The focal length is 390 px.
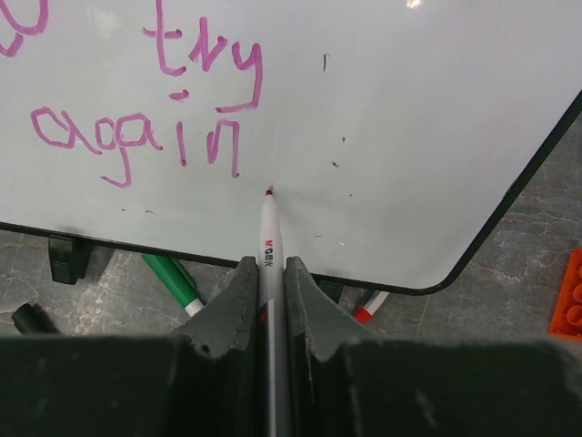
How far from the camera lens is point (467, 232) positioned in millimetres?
204

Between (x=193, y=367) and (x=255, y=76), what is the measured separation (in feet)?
0.45

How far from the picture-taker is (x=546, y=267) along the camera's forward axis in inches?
11.01

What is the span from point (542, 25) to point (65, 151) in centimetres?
20.5

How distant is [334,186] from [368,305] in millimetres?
99

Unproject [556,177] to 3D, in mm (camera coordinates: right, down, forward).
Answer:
(195, -30, 293)

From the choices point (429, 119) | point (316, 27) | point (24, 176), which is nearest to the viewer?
point (316, 27)

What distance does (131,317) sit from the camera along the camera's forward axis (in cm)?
23.7

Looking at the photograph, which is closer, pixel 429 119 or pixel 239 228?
pixel 429 119

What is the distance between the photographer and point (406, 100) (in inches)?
6.34

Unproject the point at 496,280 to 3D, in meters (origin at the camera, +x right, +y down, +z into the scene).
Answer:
(0.141, 0.043, 0.273)

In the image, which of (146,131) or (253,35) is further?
(146,131)

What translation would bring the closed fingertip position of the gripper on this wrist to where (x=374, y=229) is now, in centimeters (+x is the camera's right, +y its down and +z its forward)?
(4.9, -1.2, 5.5)

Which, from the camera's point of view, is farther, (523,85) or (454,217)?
(454,217)

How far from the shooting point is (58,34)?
0.15 meters

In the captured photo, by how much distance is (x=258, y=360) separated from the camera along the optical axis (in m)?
0.10

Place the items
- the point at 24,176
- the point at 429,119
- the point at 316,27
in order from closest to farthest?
the point at 316,27
the point at 429,119
the point at 24,176

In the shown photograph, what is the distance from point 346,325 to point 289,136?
0.11 meters

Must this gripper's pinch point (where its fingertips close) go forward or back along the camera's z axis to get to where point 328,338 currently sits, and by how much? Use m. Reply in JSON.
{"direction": "back", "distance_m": 0.073}

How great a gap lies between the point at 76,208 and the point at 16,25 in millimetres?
89

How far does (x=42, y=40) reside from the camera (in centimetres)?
15.1

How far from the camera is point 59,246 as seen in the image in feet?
0.70

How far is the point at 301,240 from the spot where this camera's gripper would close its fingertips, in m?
0.06

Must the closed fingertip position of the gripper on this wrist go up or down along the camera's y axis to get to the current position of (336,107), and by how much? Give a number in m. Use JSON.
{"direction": "up", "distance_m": 0.064}

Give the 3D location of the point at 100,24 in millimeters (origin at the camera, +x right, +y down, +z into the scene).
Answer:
(-73, -74, 147)

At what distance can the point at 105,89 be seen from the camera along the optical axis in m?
0.16

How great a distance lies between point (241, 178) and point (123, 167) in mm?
57
